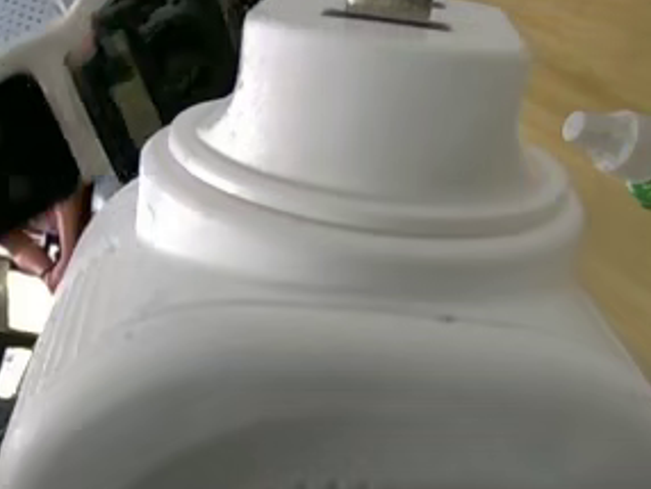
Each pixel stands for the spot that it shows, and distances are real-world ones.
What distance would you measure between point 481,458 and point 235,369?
20mm

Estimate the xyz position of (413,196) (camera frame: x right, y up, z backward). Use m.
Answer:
(0.006, 0.003, -0.068)

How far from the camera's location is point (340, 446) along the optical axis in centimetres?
6.4

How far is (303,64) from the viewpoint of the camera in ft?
0.215

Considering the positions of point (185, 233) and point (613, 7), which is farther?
point (613, 7)

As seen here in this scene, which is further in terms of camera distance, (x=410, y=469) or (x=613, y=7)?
(x=613, y=7)

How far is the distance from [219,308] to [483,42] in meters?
0.028

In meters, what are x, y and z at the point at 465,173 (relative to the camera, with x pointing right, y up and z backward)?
(0.010, 0.005, -0.068)

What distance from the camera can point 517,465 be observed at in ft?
0.216

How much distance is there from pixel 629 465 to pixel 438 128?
1.13 inches

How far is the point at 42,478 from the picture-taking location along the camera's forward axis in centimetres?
6.2

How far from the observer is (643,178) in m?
0.396

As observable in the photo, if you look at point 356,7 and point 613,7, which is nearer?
point 356,7

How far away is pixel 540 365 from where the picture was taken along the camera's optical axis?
0.065 metres

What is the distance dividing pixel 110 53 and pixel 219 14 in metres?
0.032

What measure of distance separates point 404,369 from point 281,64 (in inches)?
0.95

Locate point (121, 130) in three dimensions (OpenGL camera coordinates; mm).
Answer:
(-57, 31, -246)

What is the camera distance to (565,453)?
0.217 ft

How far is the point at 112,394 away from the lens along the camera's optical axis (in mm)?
60

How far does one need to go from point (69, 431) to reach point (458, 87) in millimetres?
37

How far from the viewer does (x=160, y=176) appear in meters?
0.073
